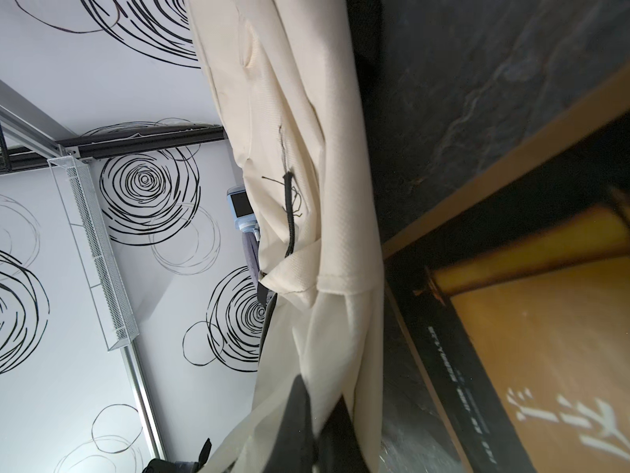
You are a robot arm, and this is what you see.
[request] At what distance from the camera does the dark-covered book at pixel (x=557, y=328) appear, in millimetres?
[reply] around 79 millimetres
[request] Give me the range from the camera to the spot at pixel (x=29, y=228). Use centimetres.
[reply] around 66.8 centimetres
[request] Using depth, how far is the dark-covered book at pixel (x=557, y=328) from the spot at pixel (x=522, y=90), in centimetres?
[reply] around 6.9 centimetres
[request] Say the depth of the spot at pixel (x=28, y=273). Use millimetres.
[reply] around 665 millimetres
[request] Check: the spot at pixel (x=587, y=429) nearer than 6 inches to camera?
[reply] yes
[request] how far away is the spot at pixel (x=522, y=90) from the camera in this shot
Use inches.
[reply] around 3.3 inches
